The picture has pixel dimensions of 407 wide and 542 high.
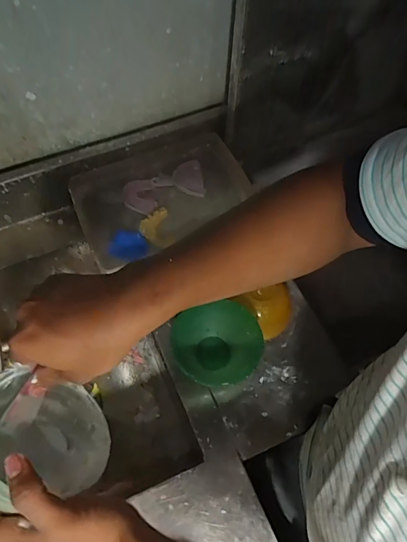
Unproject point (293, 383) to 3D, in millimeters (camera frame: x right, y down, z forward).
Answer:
(131, 165, 560)

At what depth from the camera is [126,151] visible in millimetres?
624

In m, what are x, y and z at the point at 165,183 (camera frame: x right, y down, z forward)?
(-0.067, -0.151, 0.670)

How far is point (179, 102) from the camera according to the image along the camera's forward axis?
0.655 metres

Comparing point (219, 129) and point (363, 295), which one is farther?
point (363, 295)

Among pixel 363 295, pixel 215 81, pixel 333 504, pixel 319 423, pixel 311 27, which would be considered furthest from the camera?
pixel 363 295

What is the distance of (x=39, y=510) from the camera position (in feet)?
0.844

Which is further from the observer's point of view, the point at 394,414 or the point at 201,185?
the point at 201,185

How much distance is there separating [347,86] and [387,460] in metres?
0.621

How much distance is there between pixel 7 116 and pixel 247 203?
0.394m

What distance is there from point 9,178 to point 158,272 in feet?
1.335

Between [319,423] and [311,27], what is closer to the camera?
[319,423]

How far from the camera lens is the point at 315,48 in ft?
1.937

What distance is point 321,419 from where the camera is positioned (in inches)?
19.11

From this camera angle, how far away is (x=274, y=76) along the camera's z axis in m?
0.610

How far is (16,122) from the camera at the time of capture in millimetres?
548

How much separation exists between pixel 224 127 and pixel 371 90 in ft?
0.929

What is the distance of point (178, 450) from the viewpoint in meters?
0.789

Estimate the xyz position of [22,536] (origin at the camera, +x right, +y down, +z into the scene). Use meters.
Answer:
(-0.140, 0.205, 0.280)

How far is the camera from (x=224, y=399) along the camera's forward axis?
0.553 meters

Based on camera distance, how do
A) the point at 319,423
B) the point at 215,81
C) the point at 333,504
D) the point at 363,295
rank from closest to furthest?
the point at 333,504
the point at 319,423
the point at 215,81
the point at 363,295

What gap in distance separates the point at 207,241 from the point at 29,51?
357 mm

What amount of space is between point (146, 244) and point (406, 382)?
42.0cm
